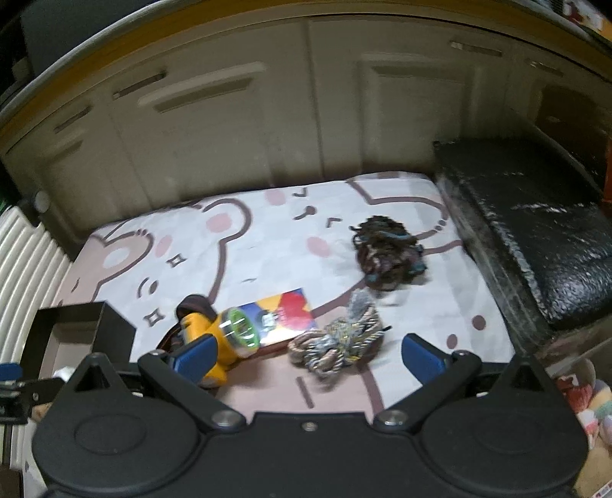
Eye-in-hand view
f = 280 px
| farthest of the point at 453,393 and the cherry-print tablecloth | no cherry-print tablecloth in this image |
| closer to camera (the point at 258,231 vs the colourful card) | colourful card |
| black cushion pixel | 536,238 |
